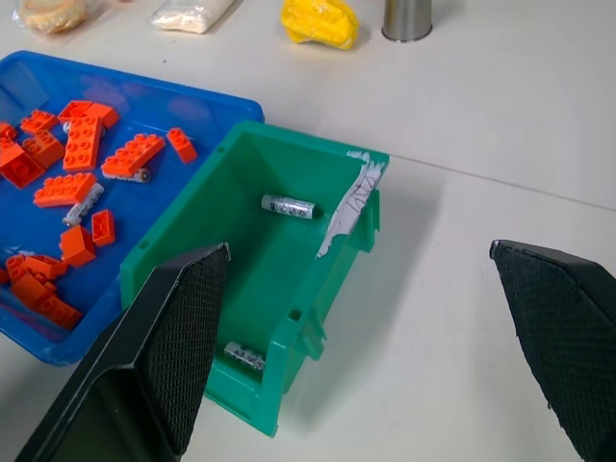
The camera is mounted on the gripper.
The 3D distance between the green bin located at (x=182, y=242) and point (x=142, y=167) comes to fifteen centimetres.
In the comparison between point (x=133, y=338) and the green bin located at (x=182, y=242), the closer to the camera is point (x=133, y=338).
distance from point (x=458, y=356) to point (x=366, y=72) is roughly thirty-two centimetres
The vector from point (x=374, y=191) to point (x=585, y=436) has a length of twenty centimetres.
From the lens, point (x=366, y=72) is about forty-two centimetres away.
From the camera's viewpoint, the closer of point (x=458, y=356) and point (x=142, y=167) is point (x=458, y=356).
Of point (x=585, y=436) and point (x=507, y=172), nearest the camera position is point (x=585, y=436).
